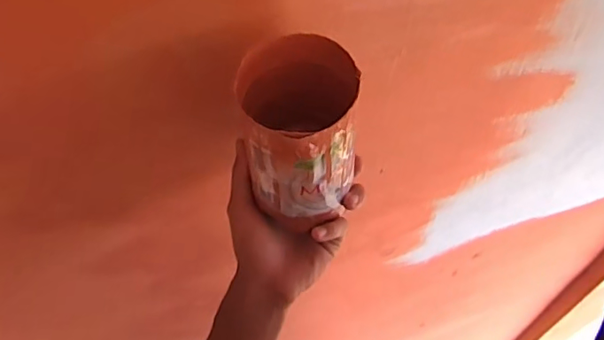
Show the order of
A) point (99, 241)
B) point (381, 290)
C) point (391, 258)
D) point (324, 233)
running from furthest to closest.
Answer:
point (381, 290) → point (391, 258) → point (99, 241) → point (324, 233)

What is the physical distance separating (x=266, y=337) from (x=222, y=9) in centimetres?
26.8

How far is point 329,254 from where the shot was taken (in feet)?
1.466

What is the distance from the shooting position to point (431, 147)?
61.5cm

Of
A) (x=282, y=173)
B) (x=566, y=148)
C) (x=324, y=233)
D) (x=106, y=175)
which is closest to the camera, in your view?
(x=282, y=173)

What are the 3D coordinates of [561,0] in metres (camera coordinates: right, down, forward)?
(0.237, -0.155, 0.482)

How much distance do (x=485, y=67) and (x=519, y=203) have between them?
0.375 m

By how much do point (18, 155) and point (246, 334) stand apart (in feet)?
0.765

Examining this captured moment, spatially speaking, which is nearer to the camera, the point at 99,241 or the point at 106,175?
the point at 106,175

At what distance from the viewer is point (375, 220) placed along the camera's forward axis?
71.6cm

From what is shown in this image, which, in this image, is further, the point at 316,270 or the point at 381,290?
the point at 381,290

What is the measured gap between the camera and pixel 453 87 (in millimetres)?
537

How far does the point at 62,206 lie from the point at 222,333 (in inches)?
7.63

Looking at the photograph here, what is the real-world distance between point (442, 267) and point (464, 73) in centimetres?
56.9

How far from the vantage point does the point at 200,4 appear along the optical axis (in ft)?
1.210

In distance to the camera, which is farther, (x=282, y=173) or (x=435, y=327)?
(x=435, y=327)

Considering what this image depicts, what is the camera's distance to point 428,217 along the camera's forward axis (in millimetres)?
773

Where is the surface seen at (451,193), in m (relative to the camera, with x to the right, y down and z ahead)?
(0.206, 0.032, 0.728)

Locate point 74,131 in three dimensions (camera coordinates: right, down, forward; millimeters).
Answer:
(-181, -31, 422)

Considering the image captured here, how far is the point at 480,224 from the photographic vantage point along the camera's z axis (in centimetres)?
85.3

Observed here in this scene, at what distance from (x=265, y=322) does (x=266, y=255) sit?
0.058m

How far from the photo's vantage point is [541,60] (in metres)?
0.546

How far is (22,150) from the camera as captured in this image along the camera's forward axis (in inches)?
16.30
